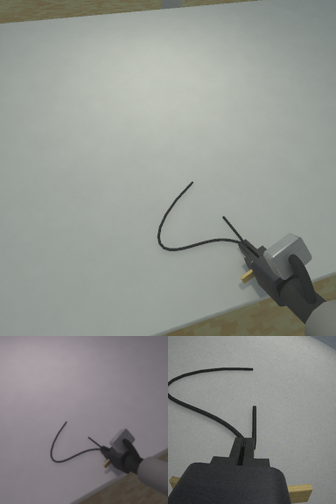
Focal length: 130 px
What's the range from the camera to point (x=230, y=364) in inches?

Roughly 9.7 in

Is the gap between the camera and point (x=291, y=465) smaller than 10 in? Write 1 for yes and 0 for no.

1

how far is point (x=247, y=348) from point (x=291, y=465) in real life
I need it in inches.

Roughly 11.6 in

Say the depth of point (x=274, y=455). I need it in inches.

Roughly 6.0 in

